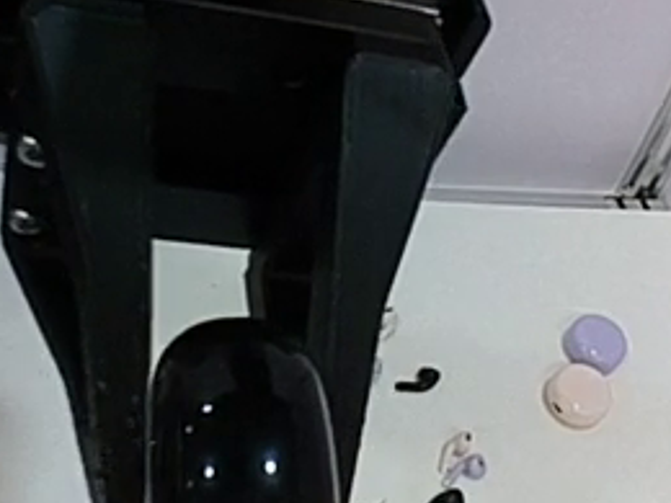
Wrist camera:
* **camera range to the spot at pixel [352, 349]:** 13.1 centimeters.
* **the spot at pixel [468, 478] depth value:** 57.2 centimeters.
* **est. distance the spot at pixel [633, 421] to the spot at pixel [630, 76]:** 32.5 centimeters.
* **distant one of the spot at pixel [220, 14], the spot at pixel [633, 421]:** The spot at pixel [633, 421].
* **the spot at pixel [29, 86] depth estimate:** 12.6 centimeters.
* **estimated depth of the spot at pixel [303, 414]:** 9.6 centimeters.
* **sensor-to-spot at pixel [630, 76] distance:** 77.8 centimeters.
